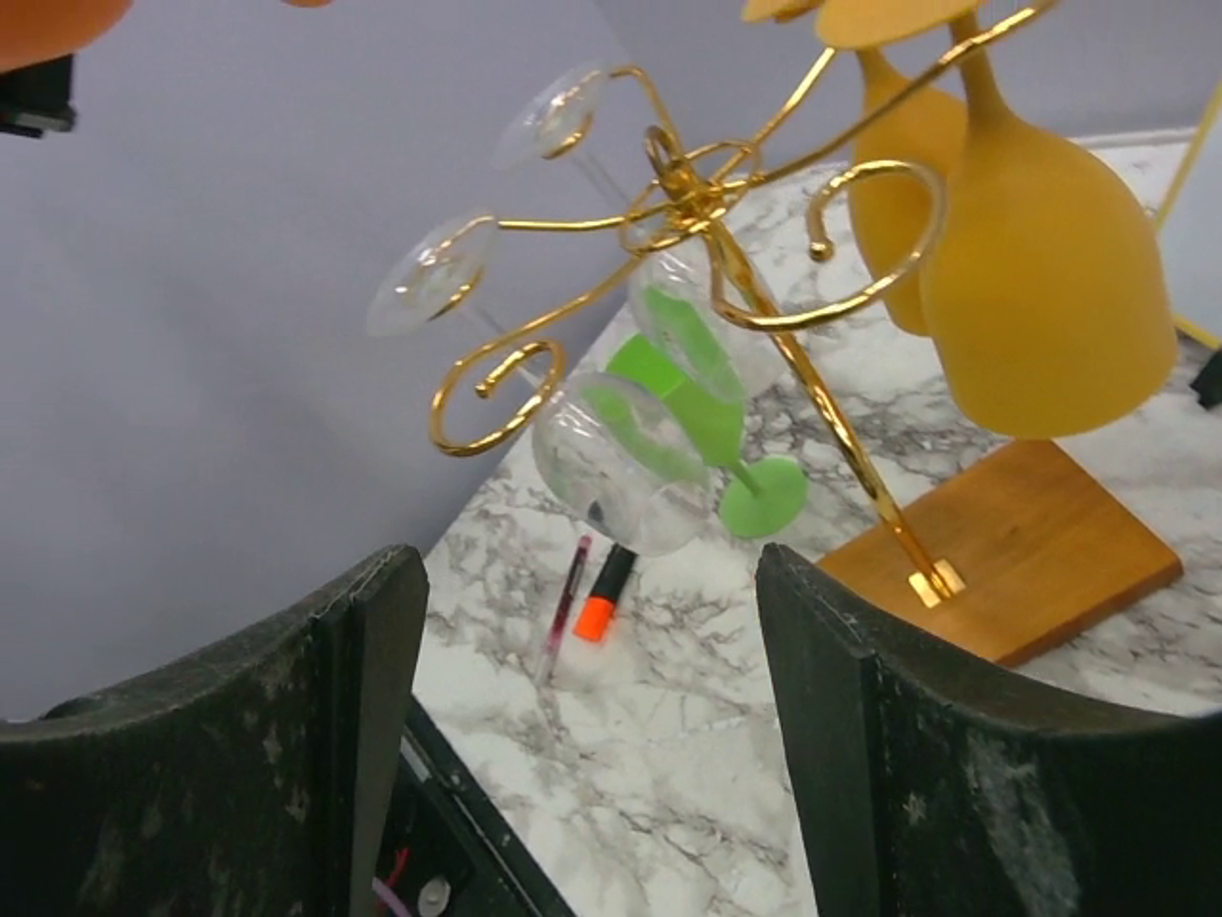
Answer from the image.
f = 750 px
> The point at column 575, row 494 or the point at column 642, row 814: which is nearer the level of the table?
point at column 642, row 814
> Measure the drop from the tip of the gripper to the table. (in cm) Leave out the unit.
34.0
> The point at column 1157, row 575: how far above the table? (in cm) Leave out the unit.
1.6
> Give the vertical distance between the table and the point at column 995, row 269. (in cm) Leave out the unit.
24.9
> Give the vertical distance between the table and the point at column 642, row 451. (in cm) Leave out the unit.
22.8
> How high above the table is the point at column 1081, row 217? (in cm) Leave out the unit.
25.4
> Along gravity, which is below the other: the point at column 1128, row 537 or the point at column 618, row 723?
point at column 618, row 723
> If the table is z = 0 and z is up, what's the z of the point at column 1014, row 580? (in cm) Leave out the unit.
2.0
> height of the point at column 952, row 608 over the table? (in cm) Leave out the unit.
2.0
